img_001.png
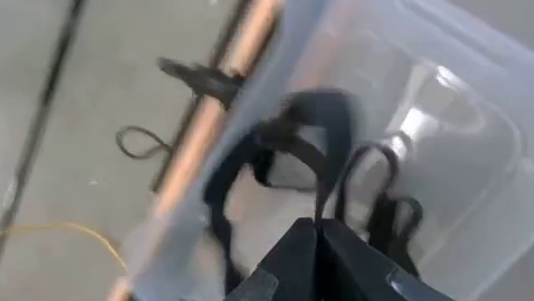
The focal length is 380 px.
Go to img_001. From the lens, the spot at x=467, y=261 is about twenty centimetres away.
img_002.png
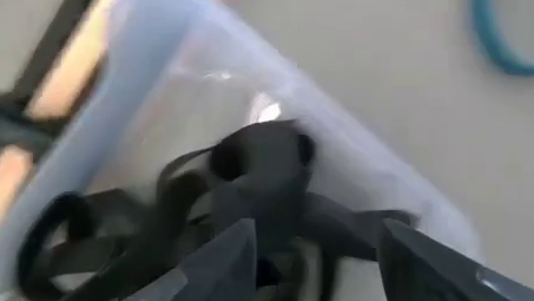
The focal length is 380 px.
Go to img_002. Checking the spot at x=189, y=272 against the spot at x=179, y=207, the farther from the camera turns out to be the spot at x=179, y=207.
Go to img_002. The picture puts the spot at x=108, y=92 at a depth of seventeen centimetres.
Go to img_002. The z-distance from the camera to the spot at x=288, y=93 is nineteen centimetres.
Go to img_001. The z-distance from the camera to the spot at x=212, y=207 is twenty-six centimetres.
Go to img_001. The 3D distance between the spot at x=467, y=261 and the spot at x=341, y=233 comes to fifteen centimetres.
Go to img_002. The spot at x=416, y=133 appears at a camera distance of eighteen centimetres.
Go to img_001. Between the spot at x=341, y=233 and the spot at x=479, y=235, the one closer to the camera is the spot at x=341, y=233.
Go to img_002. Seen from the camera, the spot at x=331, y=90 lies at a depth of nineteen centimetres.
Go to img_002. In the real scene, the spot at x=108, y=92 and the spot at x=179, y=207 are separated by six centimetres, point to point.
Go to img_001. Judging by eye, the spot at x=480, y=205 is twenty centimetres from the camera.
